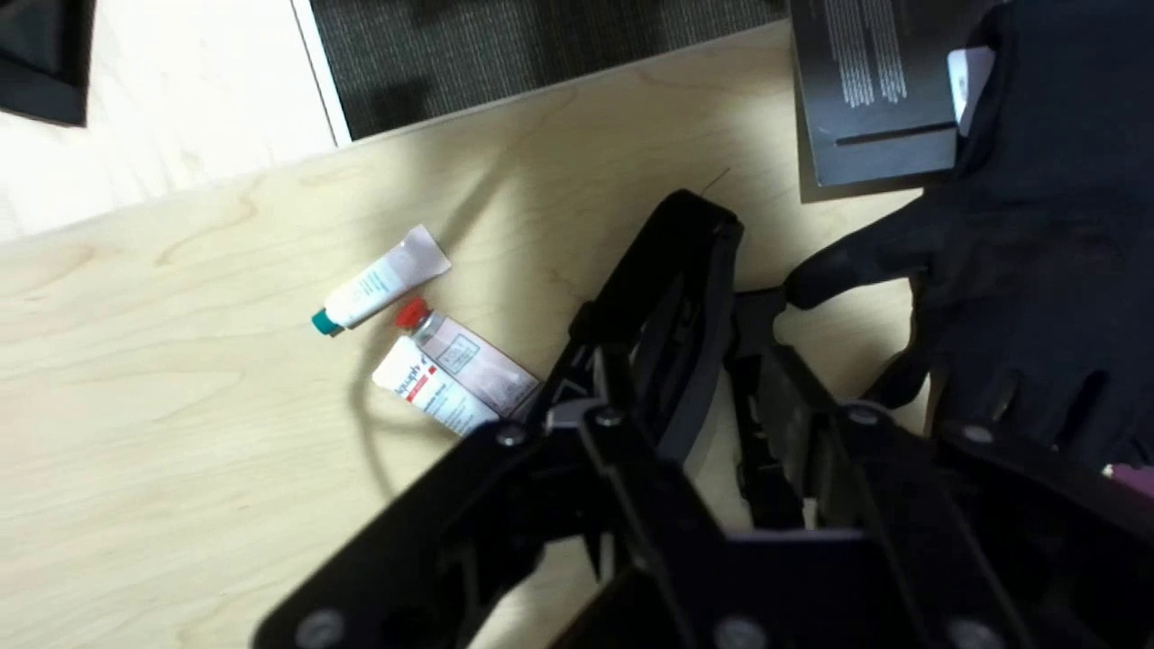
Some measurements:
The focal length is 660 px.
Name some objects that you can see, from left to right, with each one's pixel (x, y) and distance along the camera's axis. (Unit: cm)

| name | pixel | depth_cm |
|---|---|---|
| white tube | [406, 371] | 32.1 |
| white tube | [417, 260] | 31.4 |
| black cardboard box | [874, 84] | 28.8 |
| black glove | [1030, 269] | 27.7 |

